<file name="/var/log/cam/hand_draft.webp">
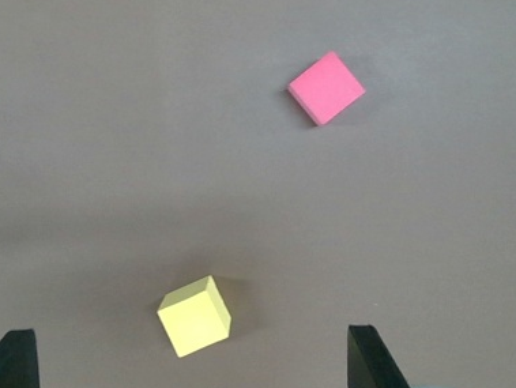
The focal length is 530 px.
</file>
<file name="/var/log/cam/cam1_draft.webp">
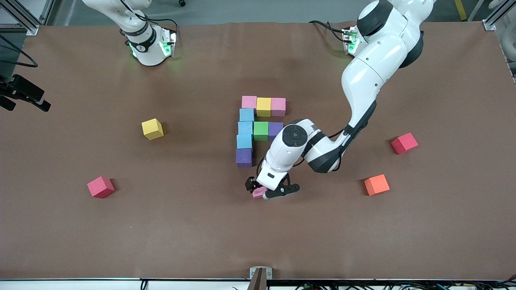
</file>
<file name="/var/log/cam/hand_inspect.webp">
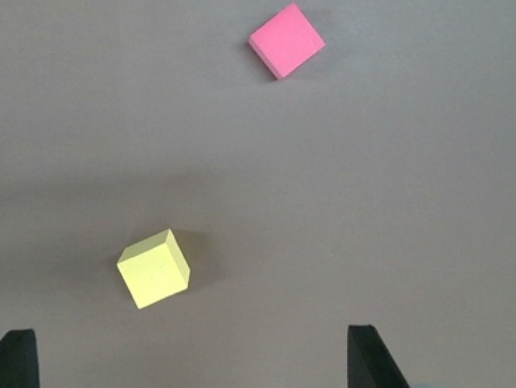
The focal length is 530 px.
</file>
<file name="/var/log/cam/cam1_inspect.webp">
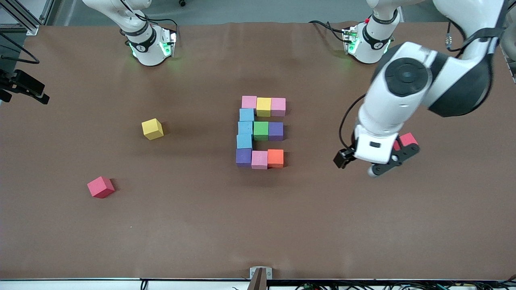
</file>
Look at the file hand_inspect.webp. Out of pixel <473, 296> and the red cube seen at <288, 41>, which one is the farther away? pixel <473, 296>
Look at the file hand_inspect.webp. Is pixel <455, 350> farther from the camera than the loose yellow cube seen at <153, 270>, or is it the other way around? pixel <455, 350>
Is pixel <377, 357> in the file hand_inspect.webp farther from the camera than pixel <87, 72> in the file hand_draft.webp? no
